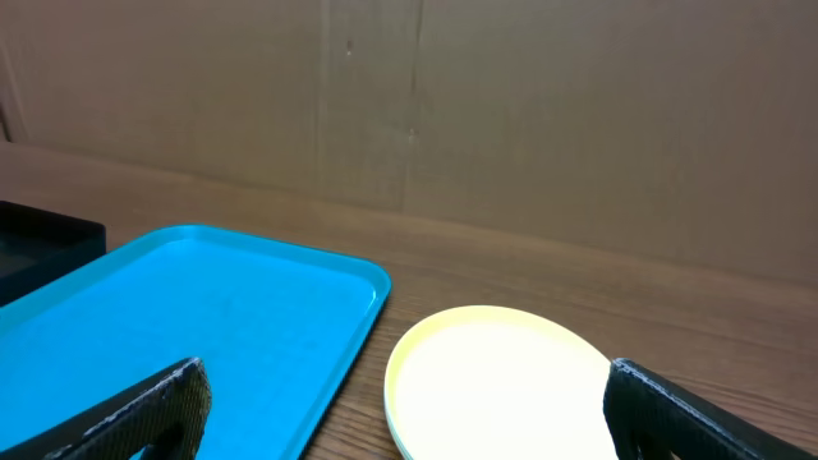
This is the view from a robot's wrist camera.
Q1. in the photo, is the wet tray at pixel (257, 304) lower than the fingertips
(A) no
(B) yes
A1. A

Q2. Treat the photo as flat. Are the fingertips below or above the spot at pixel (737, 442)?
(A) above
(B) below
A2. A

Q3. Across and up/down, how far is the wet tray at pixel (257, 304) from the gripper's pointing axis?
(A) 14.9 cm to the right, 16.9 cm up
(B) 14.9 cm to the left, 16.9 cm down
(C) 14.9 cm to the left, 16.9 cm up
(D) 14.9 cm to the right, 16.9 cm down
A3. B

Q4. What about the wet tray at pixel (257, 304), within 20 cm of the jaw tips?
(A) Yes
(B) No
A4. B

